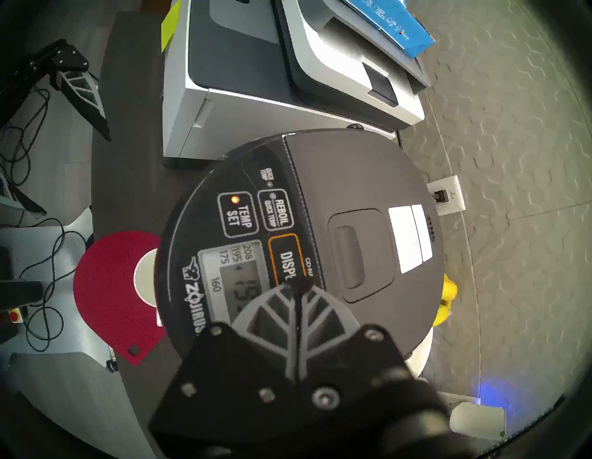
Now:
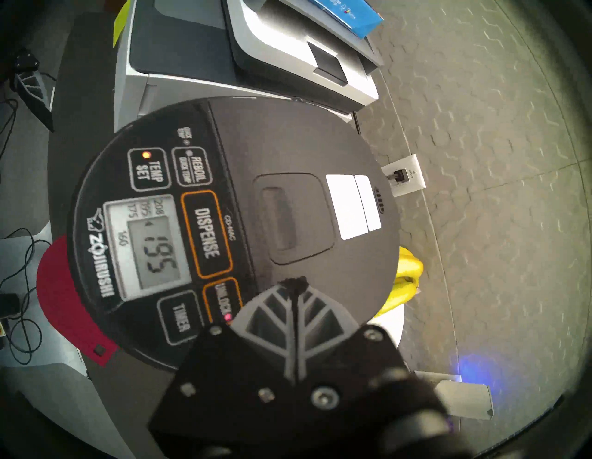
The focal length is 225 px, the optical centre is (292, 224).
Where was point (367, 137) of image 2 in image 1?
[410, 154]
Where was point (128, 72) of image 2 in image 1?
[187, 85]
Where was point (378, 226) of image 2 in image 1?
[430, 255]
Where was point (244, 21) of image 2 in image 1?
[307, 42]
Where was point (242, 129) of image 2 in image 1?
[317, 163]
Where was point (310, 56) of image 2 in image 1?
[365, 78]
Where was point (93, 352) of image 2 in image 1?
[127, 352]
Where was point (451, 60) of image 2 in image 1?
[496, 84]
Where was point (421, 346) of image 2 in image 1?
[446, 368]
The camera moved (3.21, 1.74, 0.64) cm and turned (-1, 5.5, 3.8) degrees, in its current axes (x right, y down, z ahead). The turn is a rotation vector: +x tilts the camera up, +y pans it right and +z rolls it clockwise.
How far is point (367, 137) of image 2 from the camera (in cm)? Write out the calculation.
Match in image 1: (410, 154)
Lens distortion: small
With the camera's turn undone = (410, 154) rotated by (1, -5.5, -3.8) degrees = (380, 146)
Disparity in x = 380 − 367 = 13 px
Pixels from centre = 380 − 292 = 88 px
Depth = (focal length × move right − pixels from centre × move ahead) ÷ disparity = (225 × 3.21 − 88 × 0.64) ÷ 13 = (722.25 − 56.32) ÷ 13 = 665.93 ÷ 13 = 51.2 cm
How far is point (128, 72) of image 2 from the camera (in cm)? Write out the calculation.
Match in image 1: (187, 85)
Lens distortion: too large to triangulate
Estimated depth ≈ 19.5 cm
